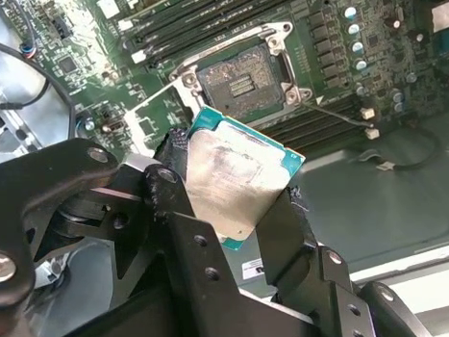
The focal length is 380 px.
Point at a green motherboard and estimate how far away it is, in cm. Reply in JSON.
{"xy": [261, 47], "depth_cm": 29.2}
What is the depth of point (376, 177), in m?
0.30
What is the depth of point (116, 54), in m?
0.30
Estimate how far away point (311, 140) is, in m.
0.34
